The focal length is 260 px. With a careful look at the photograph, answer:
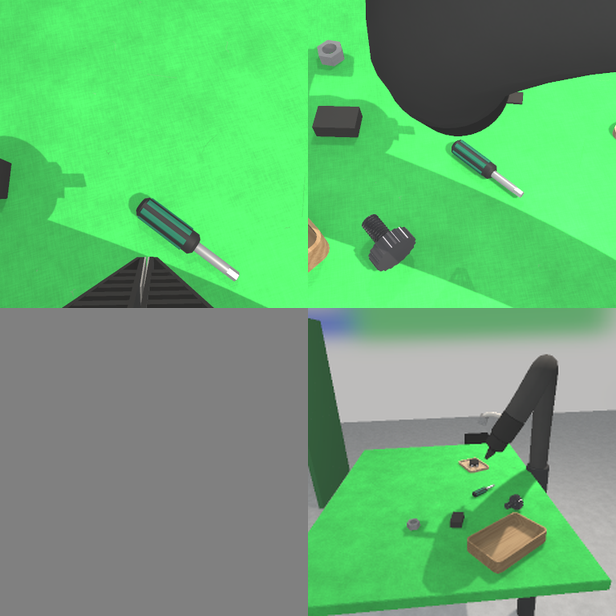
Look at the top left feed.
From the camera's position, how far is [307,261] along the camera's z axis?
0.731ft

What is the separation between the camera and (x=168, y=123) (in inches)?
10.62

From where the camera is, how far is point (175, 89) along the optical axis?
0.920ft

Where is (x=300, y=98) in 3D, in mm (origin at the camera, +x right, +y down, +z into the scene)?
(157, -59, 268)

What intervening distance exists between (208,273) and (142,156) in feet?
0.400

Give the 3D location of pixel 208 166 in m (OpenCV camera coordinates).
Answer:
(0.054, 0.012, 0.254)

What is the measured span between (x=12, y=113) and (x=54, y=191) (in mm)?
94

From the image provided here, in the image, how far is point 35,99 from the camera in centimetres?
28.7

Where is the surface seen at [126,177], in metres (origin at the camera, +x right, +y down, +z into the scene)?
(-0.026, 0.023, 0.256)

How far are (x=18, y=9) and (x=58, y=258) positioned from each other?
0.916ft

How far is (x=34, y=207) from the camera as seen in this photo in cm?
25.5

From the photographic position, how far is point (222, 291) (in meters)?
0.222

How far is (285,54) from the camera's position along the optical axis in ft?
0.933

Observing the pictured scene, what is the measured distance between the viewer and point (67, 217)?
0.250m

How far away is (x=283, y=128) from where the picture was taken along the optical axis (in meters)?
0.260
